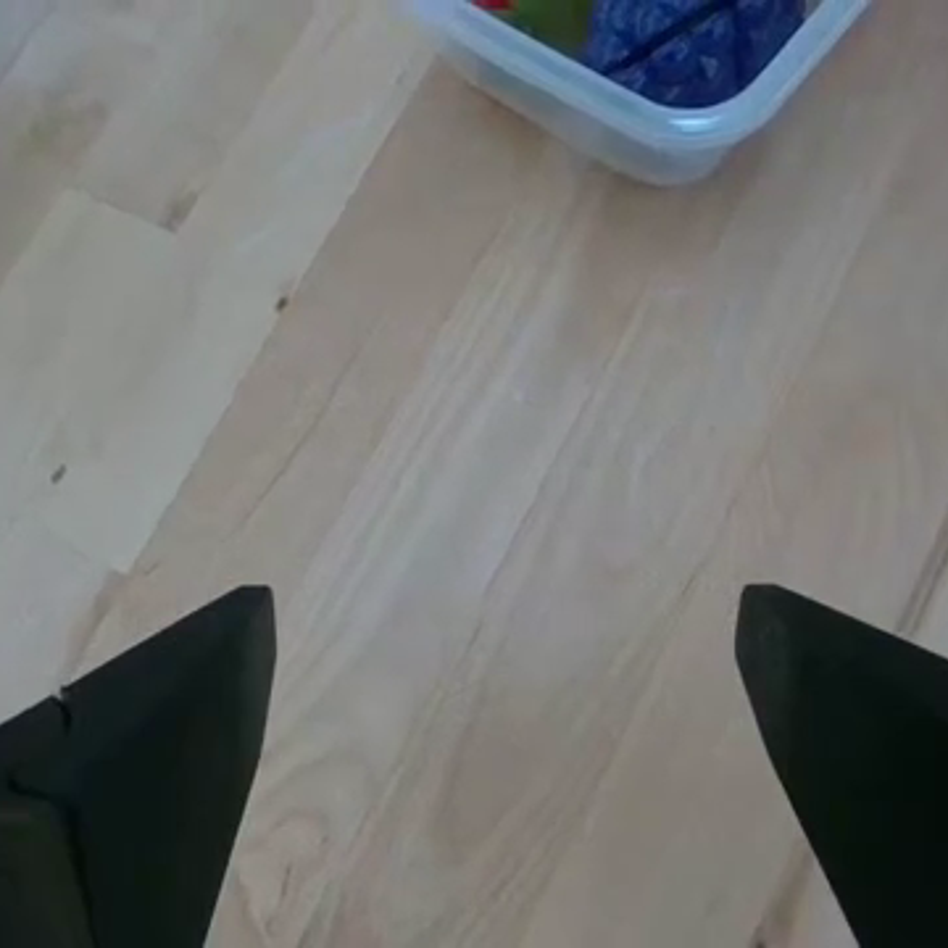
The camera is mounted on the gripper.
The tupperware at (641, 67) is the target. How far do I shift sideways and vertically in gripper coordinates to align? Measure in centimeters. To line the gripper up with the tupperware at (641, 67) in its own frame, it should move 3.8 centimeters to the right and 7.9 centimeters up.
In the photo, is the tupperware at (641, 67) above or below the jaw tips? In the photo, the tupperware at (641, 67) is above the jaw tips.
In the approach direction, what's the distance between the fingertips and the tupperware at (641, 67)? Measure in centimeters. 12.7 centimeters or so.
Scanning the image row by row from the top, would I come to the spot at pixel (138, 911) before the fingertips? No.
